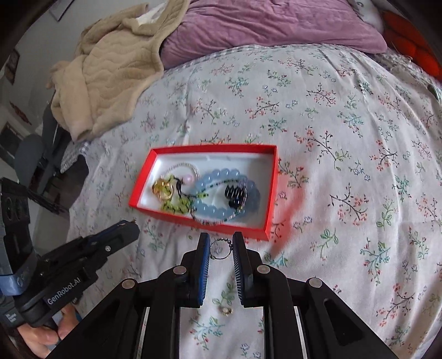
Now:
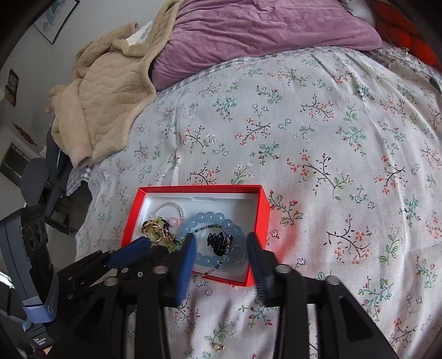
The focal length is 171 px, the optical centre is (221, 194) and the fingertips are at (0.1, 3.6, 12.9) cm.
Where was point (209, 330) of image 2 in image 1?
[217, 291]
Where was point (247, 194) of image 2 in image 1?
[262, 154]
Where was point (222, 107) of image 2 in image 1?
[234, 85]
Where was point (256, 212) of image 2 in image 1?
[272, 169]
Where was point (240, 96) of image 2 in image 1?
[252, 77]
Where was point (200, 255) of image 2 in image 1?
[215, 208]
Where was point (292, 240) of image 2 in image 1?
[299, 200]
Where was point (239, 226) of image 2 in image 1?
[254, 181]
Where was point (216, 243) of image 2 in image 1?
[234, 194]
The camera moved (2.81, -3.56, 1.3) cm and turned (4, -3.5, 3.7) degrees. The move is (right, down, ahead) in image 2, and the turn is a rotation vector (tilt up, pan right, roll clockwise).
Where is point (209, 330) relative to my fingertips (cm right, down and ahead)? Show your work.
Same point in image 1: (217, 291)
Lens distortion: too large to triangulate
Depth by eye: about 15.5 cm
Right of the camera: about -1.4 cm
Down from the camera: about 16.1 cm
Offset = (right, down, depth) - fingertips = (-1.4, 16.1, 15.5) - (0.1, 3.6, 12.9) = (-1.5, 12.5, 2.6) cm
Between the fingers? no
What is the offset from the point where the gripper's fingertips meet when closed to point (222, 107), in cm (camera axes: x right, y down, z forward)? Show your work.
Same point in image 1: (234, 85)
Lens distortion: too large to triangulate
Depth by eye: about 28.1 cm
Right of the camera: about 0.1 cm
Down from the camera: about -15.7 cm
Offset = (right, down, depth) - fingertips = (0.1, -15.7, 28.1) - (0.1, 3.6, 12.9) = (0.0, -19.3, 15.2) cm
Between the fingers? no
